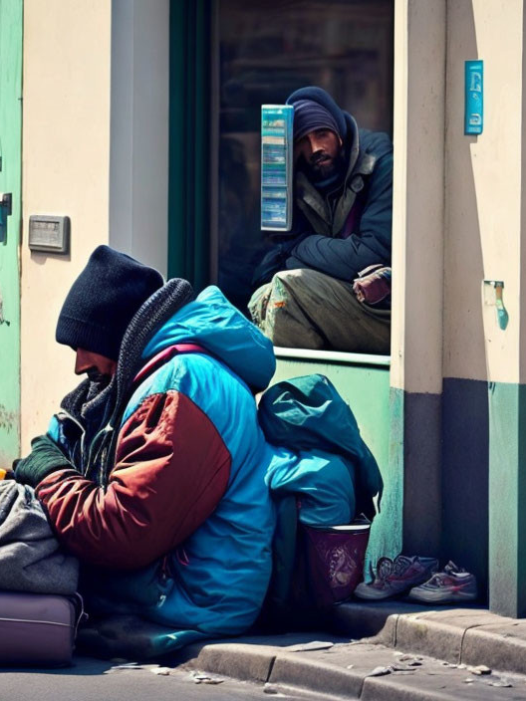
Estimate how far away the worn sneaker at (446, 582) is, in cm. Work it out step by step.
Edge pixels: (408, 593), (477, 593)
True size parallel to the image plane: about 25.4 cm
Size in pixels = 477 - 408 = 69 px
Focal length: about 3460 px
Depth = focal length * true size / size in pixels = 3460 * 25.4 / 69 = 1273.7 cm
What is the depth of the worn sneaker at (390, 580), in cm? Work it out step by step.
Edge pixels: (354, 595), (437, 562)
True size parallel to the image plane: about 33.5 cm
Size in pixels = sqrt((437 - 354)^2 + (595 - 562)^2) = 89 px
Depth = focal length * true size / size in pixels = 3460 * 33.5 / 89 = 1302.4 cm
